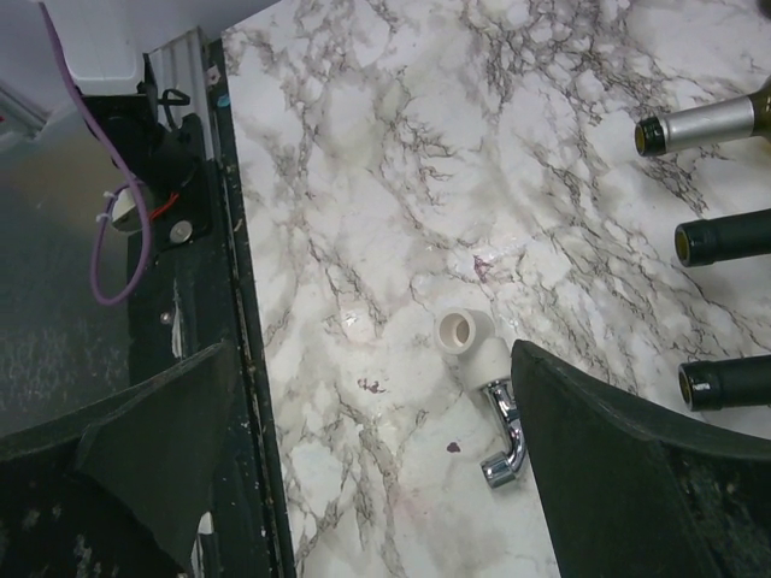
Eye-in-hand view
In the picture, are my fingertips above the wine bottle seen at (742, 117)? No.
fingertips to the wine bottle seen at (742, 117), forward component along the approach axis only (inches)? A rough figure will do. The wine bottle seen at (742, 117): 8 in.
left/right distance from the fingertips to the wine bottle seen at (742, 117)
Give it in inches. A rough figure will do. 10 in to the right, more or less.
